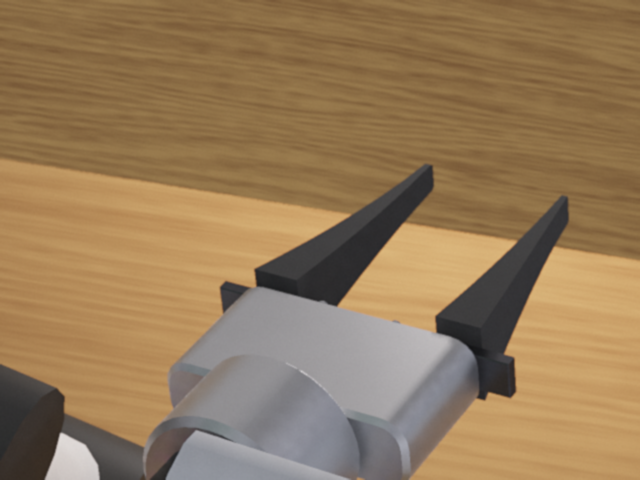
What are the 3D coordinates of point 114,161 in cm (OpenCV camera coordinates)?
(-18.2, -6.9, 228.2)

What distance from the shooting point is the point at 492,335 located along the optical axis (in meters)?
1.037

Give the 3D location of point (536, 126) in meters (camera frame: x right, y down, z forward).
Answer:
(0.193, -0.101, 2.296)

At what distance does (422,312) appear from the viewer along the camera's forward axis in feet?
4.734

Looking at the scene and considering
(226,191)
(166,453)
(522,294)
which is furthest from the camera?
(226,191)

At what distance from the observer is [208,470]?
753 millimetres

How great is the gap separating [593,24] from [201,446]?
1.627 metres

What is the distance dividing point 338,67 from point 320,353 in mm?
1322

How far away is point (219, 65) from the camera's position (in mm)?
2325

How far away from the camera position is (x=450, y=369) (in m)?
1.006

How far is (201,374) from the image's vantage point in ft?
3.330

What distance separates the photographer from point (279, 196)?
2.266 m

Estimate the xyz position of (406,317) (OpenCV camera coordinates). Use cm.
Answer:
(4.8, 4.3, 144.2)

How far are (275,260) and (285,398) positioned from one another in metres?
0.118

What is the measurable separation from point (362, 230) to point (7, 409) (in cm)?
21.2

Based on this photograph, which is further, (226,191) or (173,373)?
(226,191)

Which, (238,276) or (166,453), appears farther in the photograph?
(238,276)

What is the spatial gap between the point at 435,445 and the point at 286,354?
7.0 centimetres

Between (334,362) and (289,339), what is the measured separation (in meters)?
0.025

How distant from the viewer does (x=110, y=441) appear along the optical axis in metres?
1.216

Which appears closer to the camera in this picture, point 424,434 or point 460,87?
point 424,434

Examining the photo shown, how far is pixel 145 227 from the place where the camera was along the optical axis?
1.467 metres

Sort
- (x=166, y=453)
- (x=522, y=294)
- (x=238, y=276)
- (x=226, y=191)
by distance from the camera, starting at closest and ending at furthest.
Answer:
(x=166, y=453) → (x=522, y=294) → (x=238, y=276) → (x=226, y=191)
